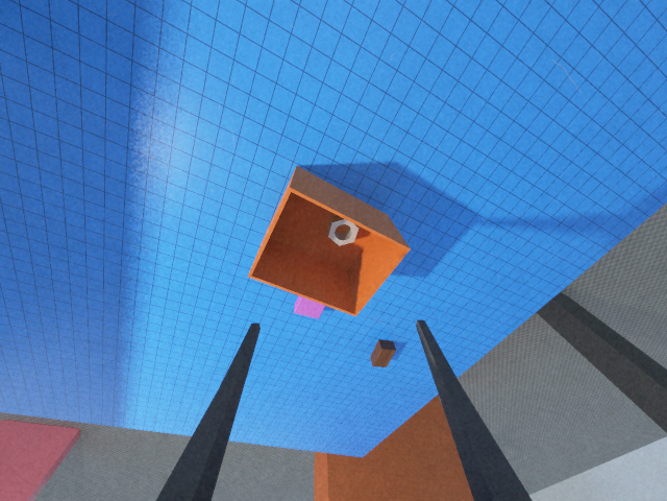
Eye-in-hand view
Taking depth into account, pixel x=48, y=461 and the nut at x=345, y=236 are 104.1in apart.
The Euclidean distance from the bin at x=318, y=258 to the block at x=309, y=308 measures 3.0in.
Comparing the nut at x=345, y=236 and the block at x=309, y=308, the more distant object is the block.
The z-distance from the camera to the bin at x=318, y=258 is 12.3in.
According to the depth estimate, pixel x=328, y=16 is 7.7in from the camera.
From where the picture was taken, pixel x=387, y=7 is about 7.7in away.
